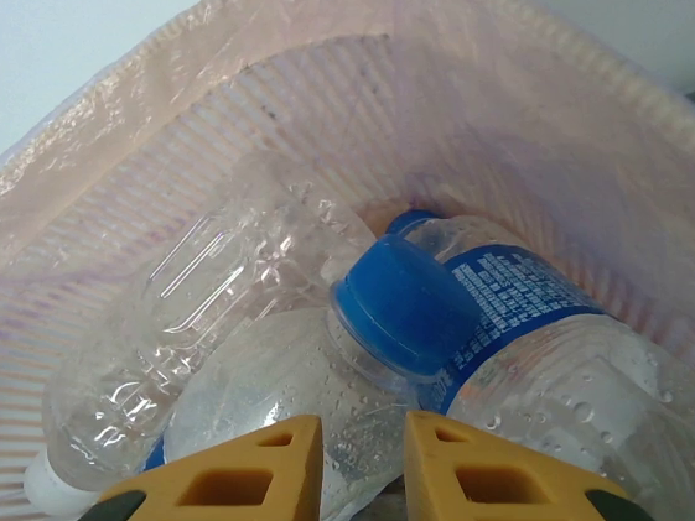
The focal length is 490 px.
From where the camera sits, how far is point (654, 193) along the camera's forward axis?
74mm

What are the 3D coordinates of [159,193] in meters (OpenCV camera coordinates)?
(-0.067, -0.024, 0.176)

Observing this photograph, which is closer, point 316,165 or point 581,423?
point 581,423

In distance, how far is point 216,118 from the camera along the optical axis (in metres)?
0.161

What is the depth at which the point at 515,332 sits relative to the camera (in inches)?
4.77

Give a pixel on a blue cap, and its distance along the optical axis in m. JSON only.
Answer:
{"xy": [403, 298], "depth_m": 0.108}

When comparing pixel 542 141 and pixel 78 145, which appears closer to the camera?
pixel 542 141

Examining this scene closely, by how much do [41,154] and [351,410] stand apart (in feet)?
0.396

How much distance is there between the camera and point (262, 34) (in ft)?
0.443

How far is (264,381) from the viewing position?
0.414 feet

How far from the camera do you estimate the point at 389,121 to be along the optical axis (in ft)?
0.529

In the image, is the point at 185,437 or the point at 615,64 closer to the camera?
the point at 615,64

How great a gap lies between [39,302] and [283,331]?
0.112 meters

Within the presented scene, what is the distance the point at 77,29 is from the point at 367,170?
206mm

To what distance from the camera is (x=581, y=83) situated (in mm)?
80

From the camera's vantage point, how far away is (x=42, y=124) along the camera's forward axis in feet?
0.498

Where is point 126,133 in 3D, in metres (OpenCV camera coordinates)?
(-0.069, -0.040, 0.154)

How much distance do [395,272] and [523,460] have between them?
49mm
